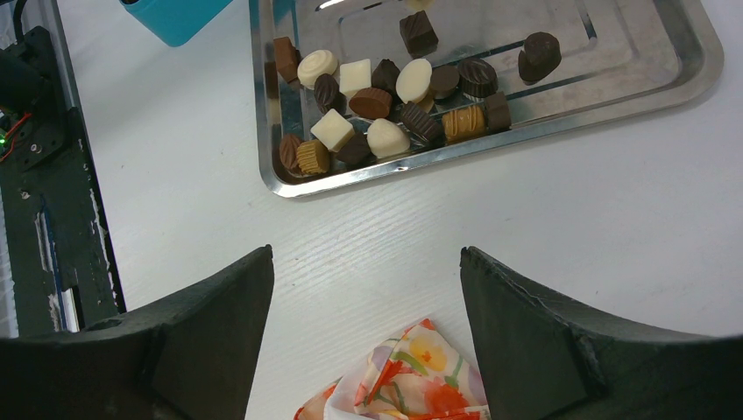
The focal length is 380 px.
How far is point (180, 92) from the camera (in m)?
0.396
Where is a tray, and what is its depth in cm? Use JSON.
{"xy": [643, 57], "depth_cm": 27.3}
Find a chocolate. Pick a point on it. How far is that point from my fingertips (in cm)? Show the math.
Where the fingertips would meet: at (365, 254), depth ≈ 15.0 cm
Chocolate: at (478, 74), depth ≈ 28.9 cm
Forward = object depth - fingertip depth = 28.9 - 15.0 = 13.9 cm
Right of the fingertips ≈ 8.5 cm
Down from the fingertips ≈ -12.1 cm
Distance = √(forward² + right² + down²) = √(13.9² + 8.5² + (-12.1)²) = 20.3 cm
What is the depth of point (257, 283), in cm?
12.7
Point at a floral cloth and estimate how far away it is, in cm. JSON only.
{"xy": [421, 385], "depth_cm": 24.8}
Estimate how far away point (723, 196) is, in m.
0.240
